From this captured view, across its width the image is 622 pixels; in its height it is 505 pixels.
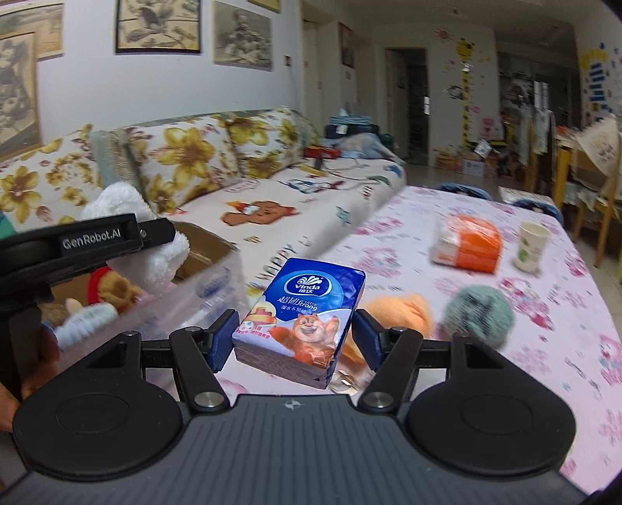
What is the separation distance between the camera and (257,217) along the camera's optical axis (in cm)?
90.6

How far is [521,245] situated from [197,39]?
61.47 inches

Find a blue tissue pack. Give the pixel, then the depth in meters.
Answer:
(301,315), 0.109 meters

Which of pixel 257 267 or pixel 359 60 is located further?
pixel 359 60

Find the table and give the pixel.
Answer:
(563, 310)

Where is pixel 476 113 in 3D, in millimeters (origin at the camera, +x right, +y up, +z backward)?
(2288, 1756, -2873)

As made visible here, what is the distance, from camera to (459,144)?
10.328 ft

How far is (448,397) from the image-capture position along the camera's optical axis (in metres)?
0.05

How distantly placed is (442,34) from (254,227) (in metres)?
3.77

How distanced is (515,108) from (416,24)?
182.0 cm

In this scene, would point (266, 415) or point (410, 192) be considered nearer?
point (266, 415)

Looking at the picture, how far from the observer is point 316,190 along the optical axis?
3.733ft

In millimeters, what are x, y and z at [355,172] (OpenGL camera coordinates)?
(302, 402, -1421)

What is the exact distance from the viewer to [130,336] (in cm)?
7.7

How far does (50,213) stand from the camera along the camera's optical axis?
56.1cm

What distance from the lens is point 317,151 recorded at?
1.73 meters

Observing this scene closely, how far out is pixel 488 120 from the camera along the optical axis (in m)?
2.83

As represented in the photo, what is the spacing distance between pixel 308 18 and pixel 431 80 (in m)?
1.84

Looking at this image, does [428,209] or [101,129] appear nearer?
[428,209]
